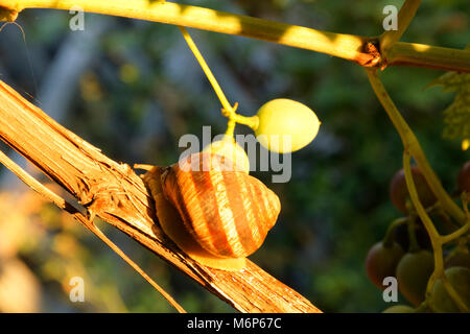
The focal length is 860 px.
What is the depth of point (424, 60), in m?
0.245
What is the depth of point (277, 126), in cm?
25.0
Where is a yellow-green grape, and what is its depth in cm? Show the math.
Location: (286, 125)
Edges: (258, 125), (319, 125)
Size in pixels = 319 − 258 = 61 px
Real size ≈ 1.8 cm
Distance from the camera = focal length × real size ÷ size in pixels = 860 × 1.8 ÷ 61 = 25.4 cm
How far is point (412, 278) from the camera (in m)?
0.305
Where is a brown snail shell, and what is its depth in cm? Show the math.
Location: (220, 205)
Edges: (170, 166), (264, 237)
Size in pixels = √((264 − 170)² + (237 − 166)²) = 118 px
Real size ≈ 3.3 cm
Distance from the camera = focal length × real size ÷ size in pixels = 860 × 3.3 ÷ 118 = 24.1 cm
